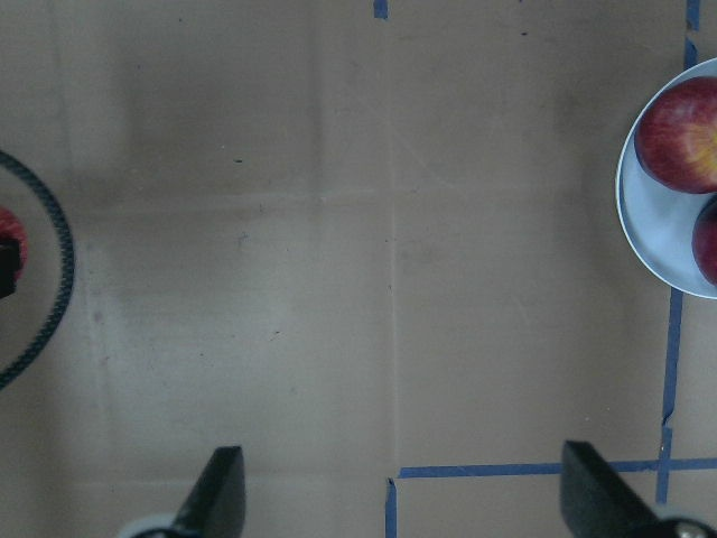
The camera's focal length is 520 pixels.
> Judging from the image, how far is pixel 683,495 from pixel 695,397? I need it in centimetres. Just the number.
9.1
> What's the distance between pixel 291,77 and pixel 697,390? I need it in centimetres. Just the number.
41.8
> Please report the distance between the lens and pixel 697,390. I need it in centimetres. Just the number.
43.4
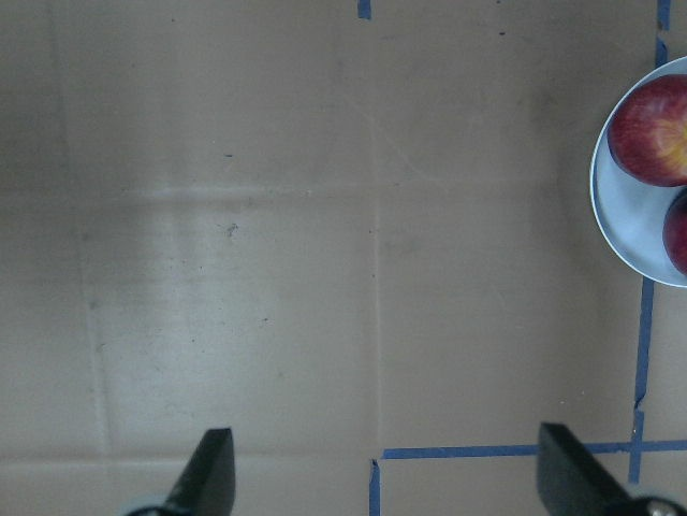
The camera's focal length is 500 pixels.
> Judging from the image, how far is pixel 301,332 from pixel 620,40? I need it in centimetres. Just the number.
34.8
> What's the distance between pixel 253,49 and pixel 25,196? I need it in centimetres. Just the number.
22.2
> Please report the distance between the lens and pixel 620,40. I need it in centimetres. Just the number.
38.8
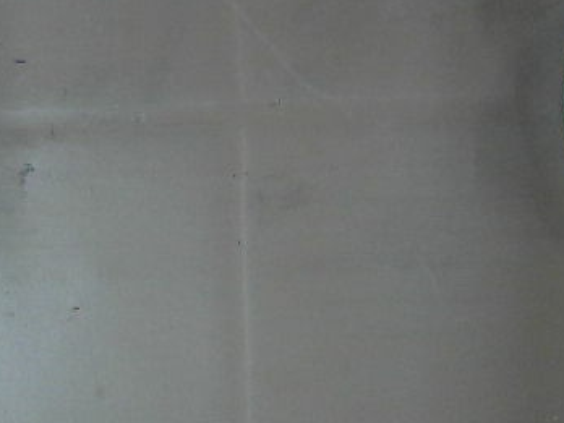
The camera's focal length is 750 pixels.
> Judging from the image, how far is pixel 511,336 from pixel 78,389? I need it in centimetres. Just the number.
25.0
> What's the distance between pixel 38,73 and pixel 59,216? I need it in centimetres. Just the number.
7.8
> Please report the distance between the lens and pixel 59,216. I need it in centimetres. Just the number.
40.6
